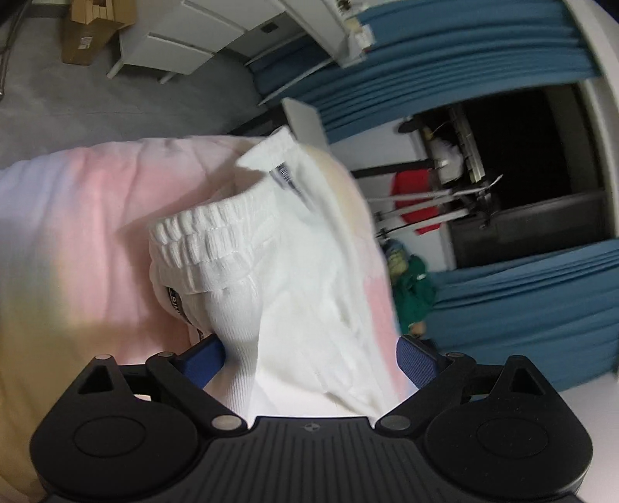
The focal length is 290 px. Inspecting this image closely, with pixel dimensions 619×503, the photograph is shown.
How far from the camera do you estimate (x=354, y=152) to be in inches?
77.53

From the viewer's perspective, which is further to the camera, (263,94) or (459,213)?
(263,94)

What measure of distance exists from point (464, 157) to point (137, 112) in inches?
94.41

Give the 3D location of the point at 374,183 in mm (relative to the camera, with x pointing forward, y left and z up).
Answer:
(1851, -409, 577)

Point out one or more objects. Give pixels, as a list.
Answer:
- pastel bedspread [77, 231]
- cardboard box [89, 35]

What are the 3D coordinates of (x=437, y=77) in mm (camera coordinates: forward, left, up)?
(1523, -854, 1320)

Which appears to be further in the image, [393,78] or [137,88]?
[393,78]

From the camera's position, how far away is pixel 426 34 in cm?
143.5

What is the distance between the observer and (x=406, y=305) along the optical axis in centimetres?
159.5

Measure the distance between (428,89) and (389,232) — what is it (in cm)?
112.6

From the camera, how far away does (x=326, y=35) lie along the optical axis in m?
1.15

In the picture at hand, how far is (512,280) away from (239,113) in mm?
2146

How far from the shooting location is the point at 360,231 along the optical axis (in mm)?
730

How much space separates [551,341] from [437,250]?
1234 mm

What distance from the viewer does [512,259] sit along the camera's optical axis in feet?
6.06

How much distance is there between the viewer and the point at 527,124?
5.109 feet

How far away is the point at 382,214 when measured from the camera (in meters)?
1.61

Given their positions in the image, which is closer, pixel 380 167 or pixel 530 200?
pixel 380 167
